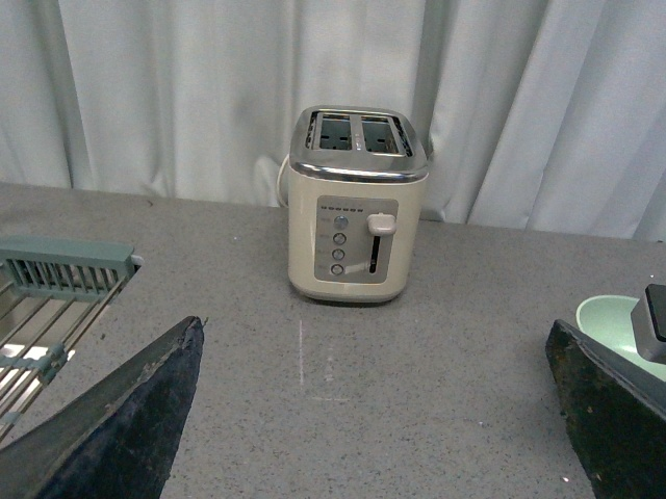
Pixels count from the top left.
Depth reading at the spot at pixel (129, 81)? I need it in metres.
0.634 meters from the camera.

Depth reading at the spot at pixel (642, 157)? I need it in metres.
0.634 meters from the camera.

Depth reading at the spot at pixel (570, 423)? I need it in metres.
0.089 meters from the camera.

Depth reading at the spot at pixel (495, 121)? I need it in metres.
0.634 meters from the camera.

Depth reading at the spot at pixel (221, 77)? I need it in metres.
0.614 meters from the camera.

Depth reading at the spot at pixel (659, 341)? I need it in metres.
0.267 meters from the camera.

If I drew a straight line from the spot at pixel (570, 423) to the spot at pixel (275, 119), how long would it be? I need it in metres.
Estimated: 0.652 meters.

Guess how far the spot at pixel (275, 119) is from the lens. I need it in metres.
0.670 meters or so.

